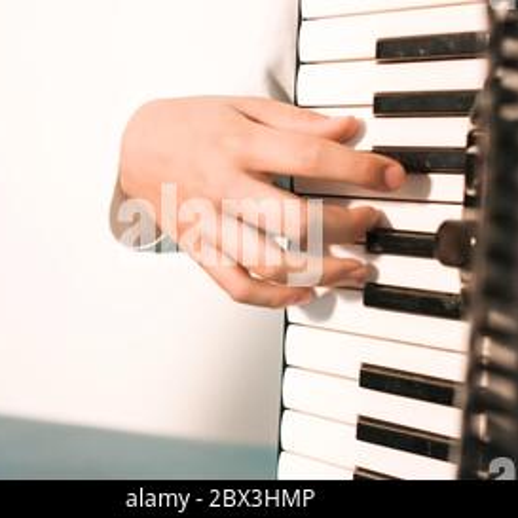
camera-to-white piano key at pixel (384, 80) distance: 50.0 cm.
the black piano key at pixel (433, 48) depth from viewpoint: 48.2 cm.
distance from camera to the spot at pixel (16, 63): 67.4 cm.
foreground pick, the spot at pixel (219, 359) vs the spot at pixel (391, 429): The spot at pixel (391, 429).
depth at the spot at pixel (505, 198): 34.5 cm.
